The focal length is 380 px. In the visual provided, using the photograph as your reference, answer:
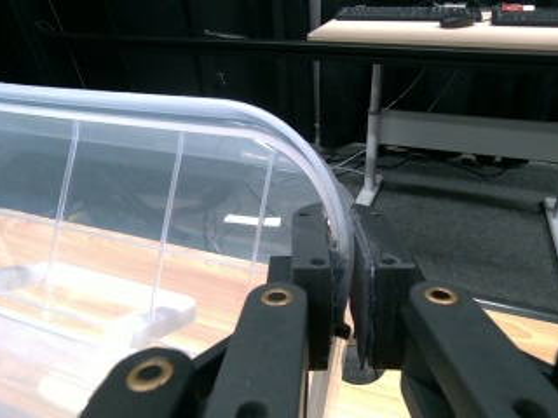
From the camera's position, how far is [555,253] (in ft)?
4.270

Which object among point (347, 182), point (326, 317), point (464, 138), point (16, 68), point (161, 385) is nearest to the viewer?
point (161, 385)

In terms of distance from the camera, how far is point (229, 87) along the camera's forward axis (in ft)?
5.189

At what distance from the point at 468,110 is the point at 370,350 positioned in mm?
1822

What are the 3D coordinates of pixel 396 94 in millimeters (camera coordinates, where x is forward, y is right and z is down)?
(1638, 521, -504)

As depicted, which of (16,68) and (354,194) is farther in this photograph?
(354,194)

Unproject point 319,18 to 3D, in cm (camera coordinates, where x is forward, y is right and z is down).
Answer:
(160.0, 17.6, -81.3)

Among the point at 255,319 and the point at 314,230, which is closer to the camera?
the point at 255,319

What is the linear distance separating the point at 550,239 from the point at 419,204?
505 mm

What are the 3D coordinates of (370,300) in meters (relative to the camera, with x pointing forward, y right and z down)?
(0.079, 0.020, 0.019)

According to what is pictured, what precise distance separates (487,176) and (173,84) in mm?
1447

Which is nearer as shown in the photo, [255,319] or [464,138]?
[255,319]

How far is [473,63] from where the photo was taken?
82.8 centimetres

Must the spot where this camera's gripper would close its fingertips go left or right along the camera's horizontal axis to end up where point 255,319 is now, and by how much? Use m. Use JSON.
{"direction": "left", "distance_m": 0.021}

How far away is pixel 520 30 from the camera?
92.0cm

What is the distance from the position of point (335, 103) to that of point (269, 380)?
1.976 m

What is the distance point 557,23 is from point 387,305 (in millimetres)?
1213

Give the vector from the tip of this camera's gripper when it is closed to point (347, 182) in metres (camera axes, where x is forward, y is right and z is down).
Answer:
(1.677, 0.313, -0.135)

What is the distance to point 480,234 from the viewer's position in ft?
4.674

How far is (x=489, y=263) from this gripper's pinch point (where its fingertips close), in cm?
140.4

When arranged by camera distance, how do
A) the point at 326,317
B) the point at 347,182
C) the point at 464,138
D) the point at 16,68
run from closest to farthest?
the point at 326,317 < the point at 16,68 < the point at 464,138 < the point at 347,182

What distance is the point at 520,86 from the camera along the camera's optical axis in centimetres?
153.4

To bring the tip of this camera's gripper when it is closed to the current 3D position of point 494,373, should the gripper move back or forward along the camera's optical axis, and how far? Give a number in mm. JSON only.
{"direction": "back", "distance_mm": 61}

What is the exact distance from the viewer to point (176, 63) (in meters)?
1.373

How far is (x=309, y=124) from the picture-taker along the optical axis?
6.824 ft

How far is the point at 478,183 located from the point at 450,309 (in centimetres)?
187.1

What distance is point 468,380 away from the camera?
0.164 feet
